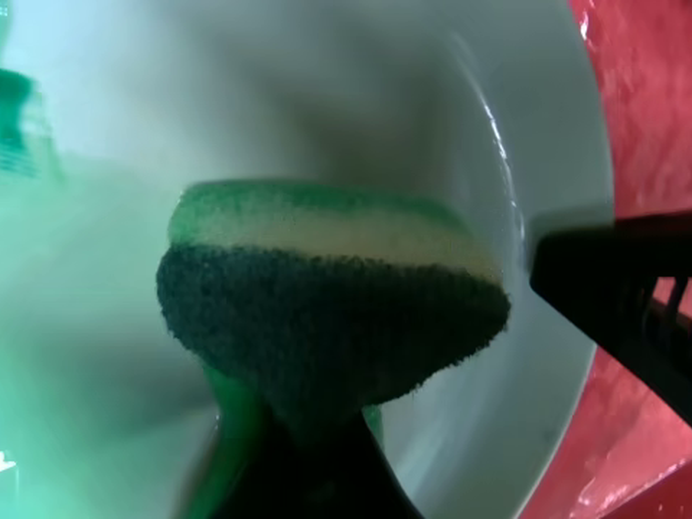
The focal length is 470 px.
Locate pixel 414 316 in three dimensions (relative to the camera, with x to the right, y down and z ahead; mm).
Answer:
(11, 9, 77)

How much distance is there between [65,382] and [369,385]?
0.056m

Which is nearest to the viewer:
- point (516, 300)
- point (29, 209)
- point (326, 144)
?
point (29, 209)

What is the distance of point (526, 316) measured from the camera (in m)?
0.132

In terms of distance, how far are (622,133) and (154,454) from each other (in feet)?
0.470

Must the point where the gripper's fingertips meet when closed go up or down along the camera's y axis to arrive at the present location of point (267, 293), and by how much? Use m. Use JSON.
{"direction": "up", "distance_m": 0.029}

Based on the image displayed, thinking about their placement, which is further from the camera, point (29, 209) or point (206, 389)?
point (206, 389)

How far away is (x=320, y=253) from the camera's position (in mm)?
75

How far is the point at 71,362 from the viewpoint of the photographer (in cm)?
8.2

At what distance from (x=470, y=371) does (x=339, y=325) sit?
0.229 ft

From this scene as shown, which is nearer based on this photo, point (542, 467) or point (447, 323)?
point (447, 323)

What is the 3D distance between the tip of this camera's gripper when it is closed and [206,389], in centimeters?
2.4

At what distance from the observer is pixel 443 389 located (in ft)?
0.422

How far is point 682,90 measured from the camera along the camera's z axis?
13.9cm

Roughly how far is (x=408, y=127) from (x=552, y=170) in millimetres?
48

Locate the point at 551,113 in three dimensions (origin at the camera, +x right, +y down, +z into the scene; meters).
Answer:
(0.051, -0.037, 0.119)

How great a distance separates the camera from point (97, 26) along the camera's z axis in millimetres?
68

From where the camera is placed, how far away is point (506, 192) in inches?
4.66

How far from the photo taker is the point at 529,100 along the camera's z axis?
0.116 m

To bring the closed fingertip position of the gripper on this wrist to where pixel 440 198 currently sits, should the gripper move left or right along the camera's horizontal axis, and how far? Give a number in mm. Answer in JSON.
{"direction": "right", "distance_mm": 27}

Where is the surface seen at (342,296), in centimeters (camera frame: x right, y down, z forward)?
(-0.1, 0.6, 7.4)

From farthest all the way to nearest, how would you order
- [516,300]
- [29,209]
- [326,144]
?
[516,300]
[326,144]
[29,209]

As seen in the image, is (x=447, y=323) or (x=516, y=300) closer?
(x=447, y=323)

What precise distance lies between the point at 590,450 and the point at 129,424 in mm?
164

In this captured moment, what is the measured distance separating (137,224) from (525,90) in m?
0.093

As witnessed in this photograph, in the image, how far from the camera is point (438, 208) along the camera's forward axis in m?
0.109

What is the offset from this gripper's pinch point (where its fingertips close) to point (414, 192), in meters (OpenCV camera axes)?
(0.021, -0.049, 0.009)
